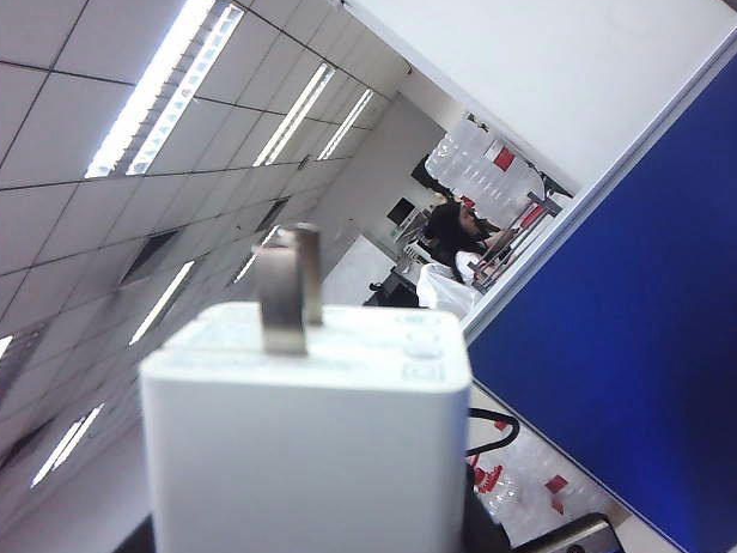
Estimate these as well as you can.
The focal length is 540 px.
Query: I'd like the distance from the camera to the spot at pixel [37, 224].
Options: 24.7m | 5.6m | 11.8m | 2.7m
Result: 2.7m
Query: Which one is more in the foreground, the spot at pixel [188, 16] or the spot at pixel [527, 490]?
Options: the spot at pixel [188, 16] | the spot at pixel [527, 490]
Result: the spot at pixel [527, 490]
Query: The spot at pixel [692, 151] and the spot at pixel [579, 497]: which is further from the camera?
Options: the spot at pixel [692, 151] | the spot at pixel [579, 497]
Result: the spot at pixel [579, 497]
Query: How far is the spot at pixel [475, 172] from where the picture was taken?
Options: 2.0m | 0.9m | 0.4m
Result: 2.0m
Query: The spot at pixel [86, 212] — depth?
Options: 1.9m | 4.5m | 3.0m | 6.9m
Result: 3.0m
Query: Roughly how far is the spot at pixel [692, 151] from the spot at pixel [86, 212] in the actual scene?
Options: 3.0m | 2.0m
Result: 3.0m
